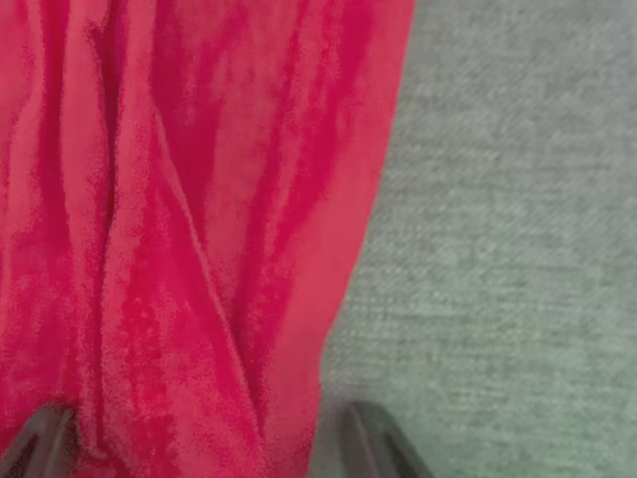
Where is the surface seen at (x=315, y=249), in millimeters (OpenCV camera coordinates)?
(-1, 2, 96)

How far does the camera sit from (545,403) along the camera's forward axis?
0.324 feet

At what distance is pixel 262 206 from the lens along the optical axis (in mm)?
97

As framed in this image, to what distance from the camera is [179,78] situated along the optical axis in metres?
0.099

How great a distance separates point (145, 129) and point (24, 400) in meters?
0.044

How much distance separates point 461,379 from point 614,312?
0.076 feet

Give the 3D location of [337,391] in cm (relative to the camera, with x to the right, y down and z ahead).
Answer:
(0.3, 2.2, 9.7)

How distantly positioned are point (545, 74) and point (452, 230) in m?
0.027

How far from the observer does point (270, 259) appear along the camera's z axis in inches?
3.76

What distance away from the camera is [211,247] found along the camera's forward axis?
0.311 ft

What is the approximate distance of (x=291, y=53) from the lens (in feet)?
0.333

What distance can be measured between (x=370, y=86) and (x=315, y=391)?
4.5 cm

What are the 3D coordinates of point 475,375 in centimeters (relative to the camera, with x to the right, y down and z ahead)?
(2.2, 2.0, 9.9)

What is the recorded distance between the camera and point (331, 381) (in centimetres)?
9.7

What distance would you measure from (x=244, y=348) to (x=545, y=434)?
44 mm

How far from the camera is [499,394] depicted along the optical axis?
98 millimetres

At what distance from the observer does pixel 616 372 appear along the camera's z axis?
10.0 cm
